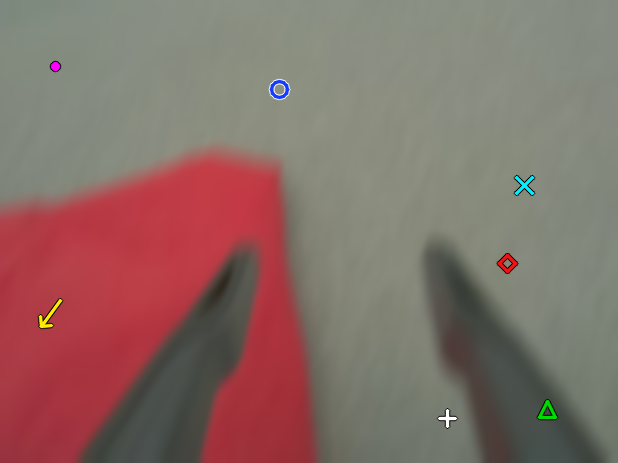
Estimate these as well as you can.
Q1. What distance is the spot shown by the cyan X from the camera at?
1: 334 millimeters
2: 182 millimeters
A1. 2

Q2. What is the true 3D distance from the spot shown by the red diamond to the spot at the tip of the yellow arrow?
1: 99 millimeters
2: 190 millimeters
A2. 2

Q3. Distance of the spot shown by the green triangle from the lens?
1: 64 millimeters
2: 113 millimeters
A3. 1

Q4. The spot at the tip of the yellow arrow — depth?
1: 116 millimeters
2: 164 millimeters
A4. 2

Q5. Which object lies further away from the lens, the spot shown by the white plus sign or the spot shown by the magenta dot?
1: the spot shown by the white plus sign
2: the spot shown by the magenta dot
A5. 2

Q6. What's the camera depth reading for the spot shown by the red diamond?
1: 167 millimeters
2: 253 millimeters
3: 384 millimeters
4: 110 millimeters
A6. 1

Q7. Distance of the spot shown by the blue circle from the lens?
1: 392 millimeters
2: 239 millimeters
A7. 2

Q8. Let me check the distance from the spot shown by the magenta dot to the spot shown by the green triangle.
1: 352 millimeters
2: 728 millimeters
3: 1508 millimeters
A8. 1

